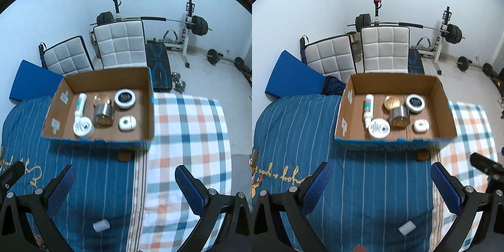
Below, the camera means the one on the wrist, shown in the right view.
Edge to edge, how wide is the metal tin @ column 398, row 116?
a. 126 mm b. 66 mm c. 242 mm d. 34 mm
-> b.
Tell me how far into the scene the small white block @ column 407, row 228 sits, measured from the camera.
a. 270 mm b. 505 mm
-> a.
Compare the depth of the white tube @ column 368, row 109 and the blue striped cover @ column 371, row 183. Which is farther?
a. the blue striped cover b. the white tube
-> b.
